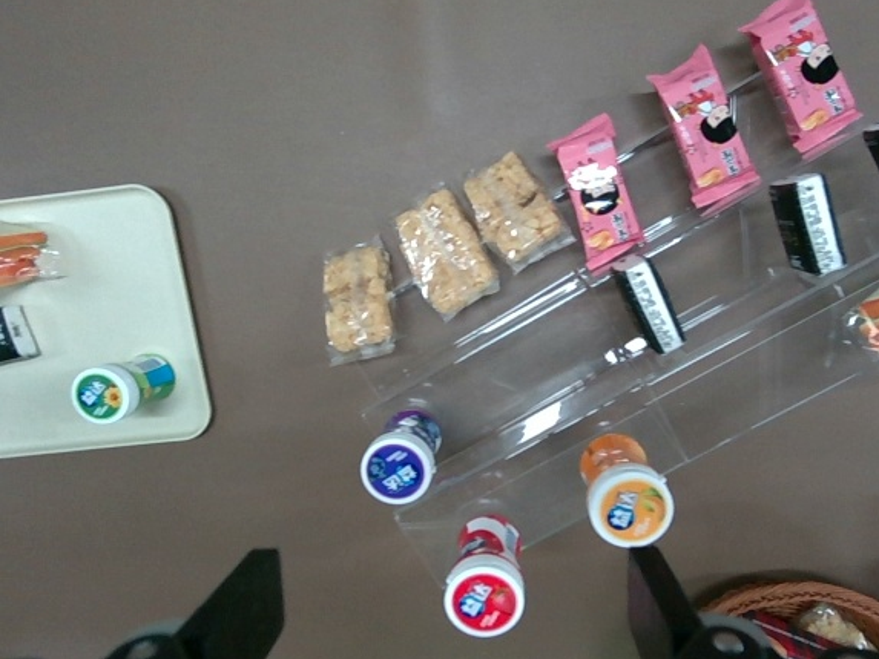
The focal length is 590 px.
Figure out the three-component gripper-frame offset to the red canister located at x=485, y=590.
The move is 0.000 m to the right, 0.140 m down and 0.229 m forward.
